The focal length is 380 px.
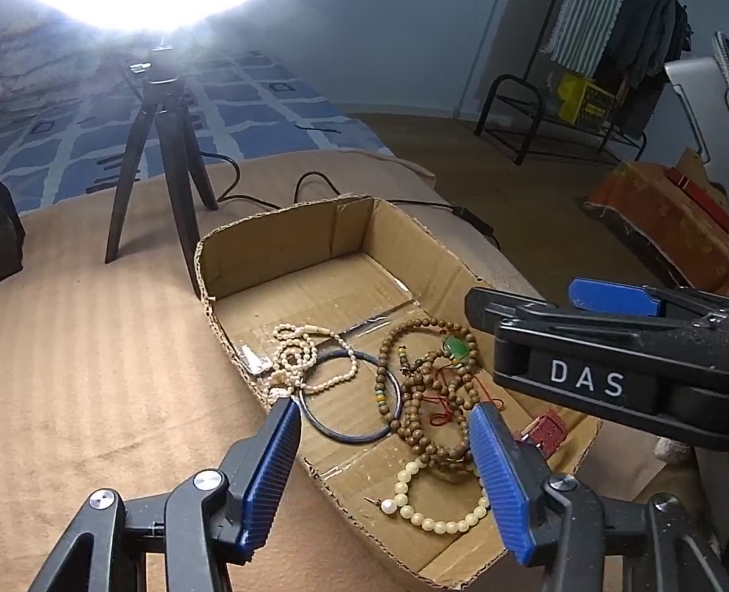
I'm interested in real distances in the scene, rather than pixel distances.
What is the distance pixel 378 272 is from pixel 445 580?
0.253 meters

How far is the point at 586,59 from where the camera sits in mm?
1385

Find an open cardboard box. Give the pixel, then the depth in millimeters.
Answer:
[272,233], 281 millimeters

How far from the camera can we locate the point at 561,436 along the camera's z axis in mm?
180

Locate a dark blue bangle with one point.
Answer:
(351, 438)

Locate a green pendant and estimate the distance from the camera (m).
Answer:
(458, 349), 0.280 m

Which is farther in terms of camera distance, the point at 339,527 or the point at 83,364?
the point at 83,364

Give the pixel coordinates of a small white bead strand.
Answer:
(302, 355)

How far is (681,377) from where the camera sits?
0.058m

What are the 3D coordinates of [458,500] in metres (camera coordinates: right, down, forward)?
(0.056, 0.124, 0.200)

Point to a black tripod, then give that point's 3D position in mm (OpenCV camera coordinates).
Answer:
(177, 171), at (-141, -94, 246)

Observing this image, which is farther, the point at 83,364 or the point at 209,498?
the point at 83,364

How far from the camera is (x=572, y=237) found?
1.194 metres

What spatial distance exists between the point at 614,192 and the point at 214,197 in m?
1.483

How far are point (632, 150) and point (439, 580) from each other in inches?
123.72

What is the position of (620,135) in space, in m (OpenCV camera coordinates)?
(1.696, -1.105, 1.920)

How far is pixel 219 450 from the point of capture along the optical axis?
0.203m

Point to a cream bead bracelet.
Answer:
(442, 519)

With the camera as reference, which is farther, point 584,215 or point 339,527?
point 584,215

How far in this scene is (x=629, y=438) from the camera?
25.8 cm

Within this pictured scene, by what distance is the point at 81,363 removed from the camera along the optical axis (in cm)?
21.9

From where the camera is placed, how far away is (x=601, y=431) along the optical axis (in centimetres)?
26.0

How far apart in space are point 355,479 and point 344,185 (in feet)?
1.136
